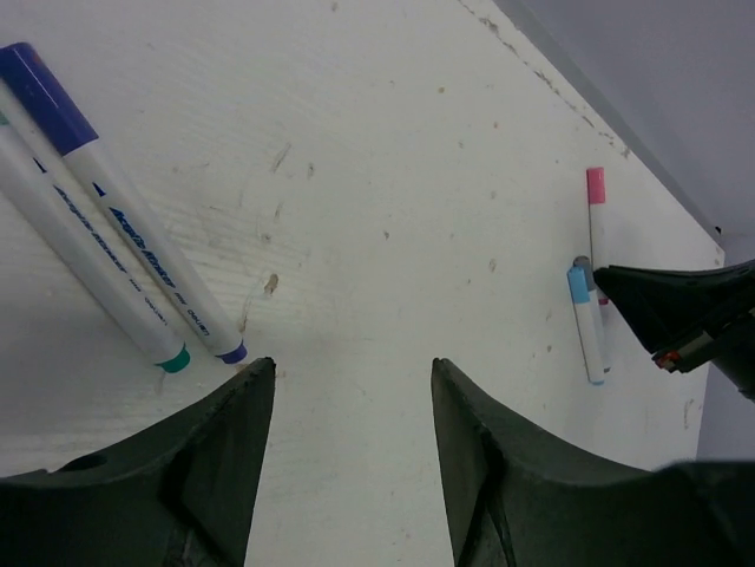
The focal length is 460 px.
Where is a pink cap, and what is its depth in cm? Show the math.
Pixel: (596, 183)
Edges: (594, 167), (597, 203)
Apparent size = √((597 - 594)² + (203 - 167)²) = 36 px
Real size ≈ 3.0 cm
Depth = focal length · real size / apparent size = 460 · 3.0 / 36 = 38.3 cm
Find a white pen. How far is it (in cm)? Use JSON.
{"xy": [25, 71], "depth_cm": 13.1}
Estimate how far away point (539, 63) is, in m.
0.325
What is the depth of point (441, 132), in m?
0.263
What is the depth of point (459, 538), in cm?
10.5
